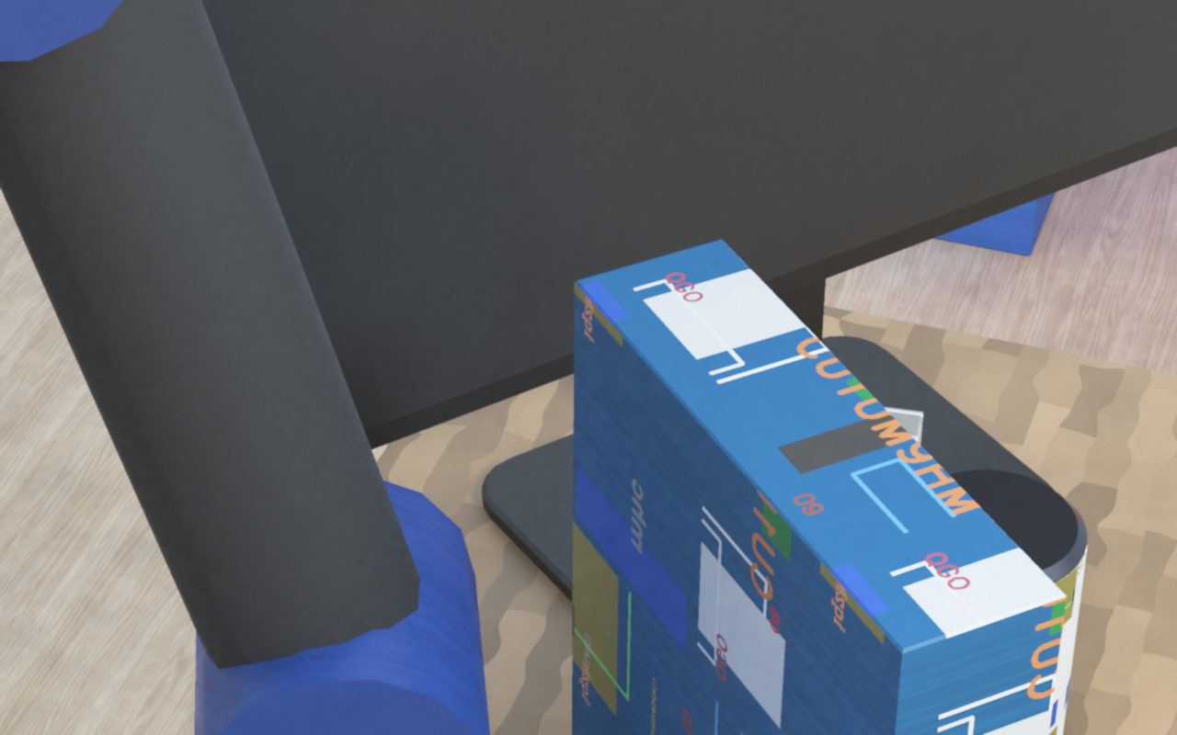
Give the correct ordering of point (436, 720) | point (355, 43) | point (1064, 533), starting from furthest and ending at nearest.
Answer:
point (1064, 533)
point (355, 43)
point (436, 720)

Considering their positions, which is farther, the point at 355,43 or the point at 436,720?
the point at 355,43

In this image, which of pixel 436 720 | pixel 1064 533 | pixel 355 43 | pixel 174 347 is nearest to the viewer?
pixel 174 347

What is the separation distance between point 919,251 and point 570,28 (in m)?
1.647

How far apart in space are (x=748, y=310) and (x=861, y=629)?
0.474ft

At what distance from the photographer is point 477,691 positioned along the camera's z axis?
3.273ft

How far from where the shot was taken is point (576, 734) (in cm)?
112.1

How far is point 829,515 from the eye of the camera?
0.912 m

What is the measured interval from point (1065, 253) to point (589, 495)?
5.962 ft

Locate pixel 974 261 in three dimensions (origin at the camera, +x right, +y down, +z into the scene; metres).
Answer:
(0.341, -0.094, 2.796)

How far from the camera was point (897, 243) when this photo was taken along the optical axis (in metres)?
1.357

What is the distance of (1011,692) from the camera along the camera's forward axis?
0.898 meters

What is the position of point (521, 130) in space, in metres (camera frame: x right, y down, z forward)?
(-0.025, -0.090, 1.202)

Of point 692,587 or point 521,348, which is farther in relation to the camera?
point 521,348

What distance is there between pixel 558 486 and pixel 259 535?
0.473 meters

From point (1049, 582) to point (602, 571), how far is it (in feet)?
0.679

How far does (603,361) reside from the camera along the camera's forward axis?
39.51 inches

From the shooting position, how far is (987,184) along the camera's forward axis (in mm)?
1369

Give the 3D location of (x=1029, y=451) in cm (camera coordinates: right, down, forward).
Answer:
(20.1, 3.8, 144.5)

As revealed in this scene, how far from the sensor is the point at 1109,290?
9.058 feet

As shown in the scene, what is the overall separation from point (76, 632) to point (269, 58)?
1.337 meters

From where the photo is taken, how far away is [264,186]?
906 mm
